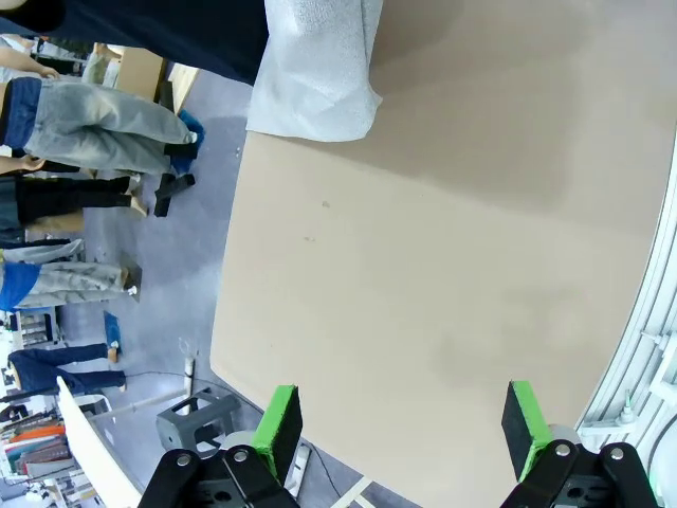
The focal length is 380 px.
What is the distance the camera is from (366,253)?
49.2cm

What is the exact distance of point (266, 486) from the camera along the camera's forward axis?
8.0 centimetres

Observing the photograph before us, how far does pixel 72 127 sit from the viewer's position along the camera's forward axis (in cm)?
148.0

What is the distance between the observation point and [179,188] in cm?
206.8

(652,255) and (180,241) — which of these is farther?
(180,241)

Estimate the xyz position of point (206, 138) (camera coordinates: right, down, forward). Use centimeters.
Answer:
(-73.0, -67.5, 198.0)

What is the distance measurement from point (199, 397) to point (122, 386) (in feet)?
4.329

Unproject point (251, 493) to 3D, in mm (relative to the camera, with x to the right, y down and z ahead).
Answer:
(-21, 56, 78)

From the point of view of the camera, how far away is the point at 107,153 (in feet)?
5.654

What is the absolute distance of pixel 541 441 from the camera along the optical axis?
8.7 centimetres

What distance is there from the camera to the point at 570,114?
33.6 centimetres

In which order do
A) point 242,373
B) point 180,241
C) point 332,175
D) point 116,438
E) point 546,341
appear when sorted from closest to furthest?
1. point 546,341
2. point 332,175
3. point 242,373
4. point 180,241
5. point 116,438

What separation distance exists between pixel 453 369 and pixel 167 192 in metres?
2.081

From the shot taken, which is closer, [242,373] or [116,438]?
[242,373]

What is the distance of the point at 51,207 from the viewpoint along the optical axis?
1.897 metres

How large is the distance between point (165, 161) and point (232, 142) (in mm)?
535

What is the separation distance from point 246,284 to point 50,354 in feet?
9.206

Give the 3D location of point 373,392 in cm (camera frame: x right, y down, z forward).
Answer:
(5.0, 18.2, 50.2)

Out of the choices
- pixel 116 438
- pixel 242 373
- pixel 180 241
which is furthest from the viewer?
pixel 116 438

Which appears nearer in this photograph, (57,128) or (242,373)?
(242,373)

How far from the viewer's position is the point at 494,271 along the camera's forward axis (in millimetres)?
403

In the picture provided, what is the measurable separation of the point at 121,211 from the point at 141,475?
2.647 metres

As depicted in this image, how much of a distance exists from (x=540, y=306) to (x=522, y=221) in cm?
9.5
